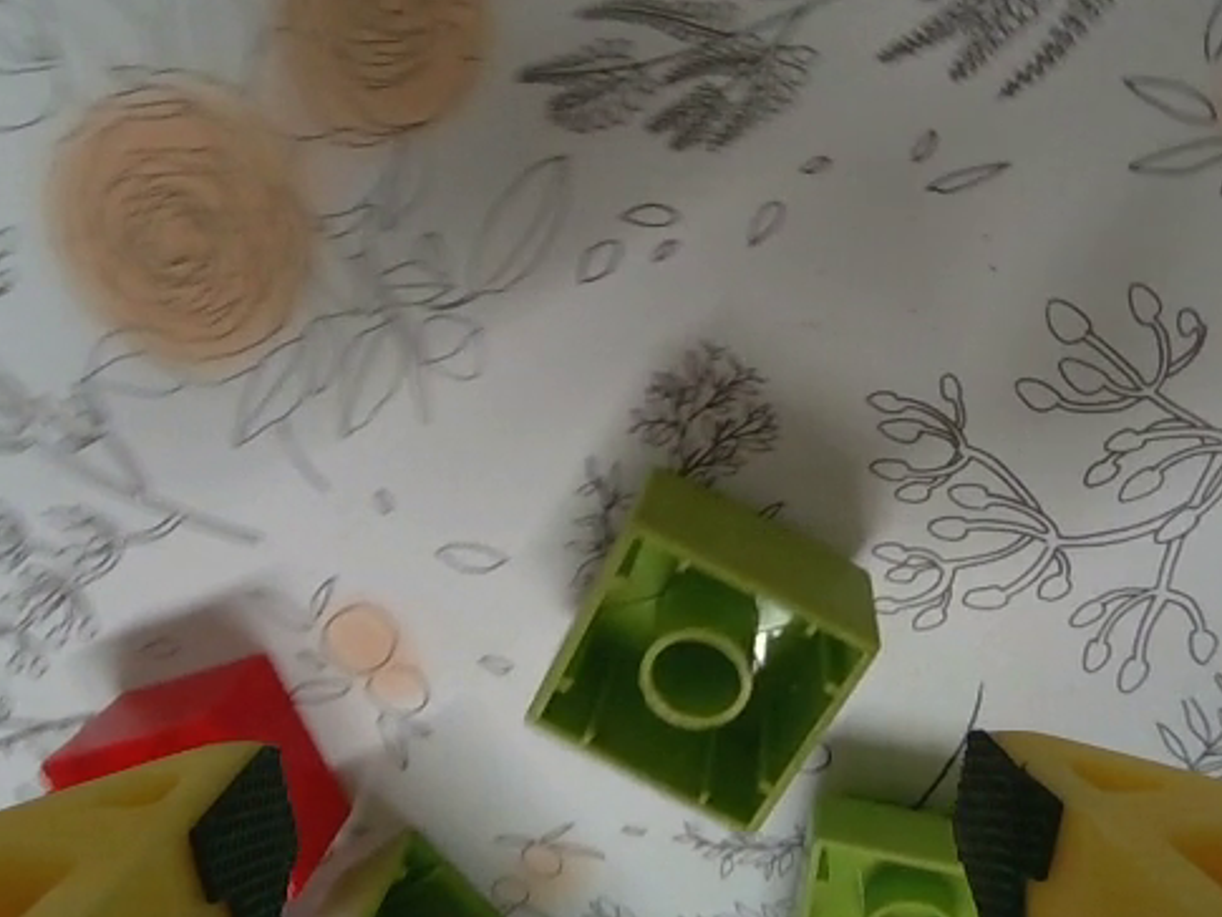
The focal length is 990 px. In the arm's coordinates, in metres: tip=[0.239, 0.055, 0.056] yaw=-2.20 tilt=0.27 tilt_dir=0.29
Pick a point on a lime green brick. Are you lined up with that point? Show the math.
Lime green brick: at (724, 633)
Going straight down, the gripper lands at: (669, 641)
Error right in the image ≈ 0.007 m
Error up in the image ≈ 0.001 m
Image right, in the arm's axes = (cos(yaw), sin(yaw)) = (cos(-2.20), sin(-2.20)) = (-0.589, -0.808)
Image up, in the arm's axes = (-sin(yaw), cos(yaw)) = (0.808, -0.589)
Move = error right × image right + error up × image up = 0.007 × (-0.589, -0.808) + 0.001 × (0.808, -0.589) = (-0.003, -0.006) m
Goal = tip + move = (0.239, 0.055) + (-0.003, -0.006) = (0.236, 0.049) m
Length of the move = √((-0.003)² + (-0.006)²) = 0.007 m
Lined up (within 0.02 m)? 0.007 < 0.02, so yes
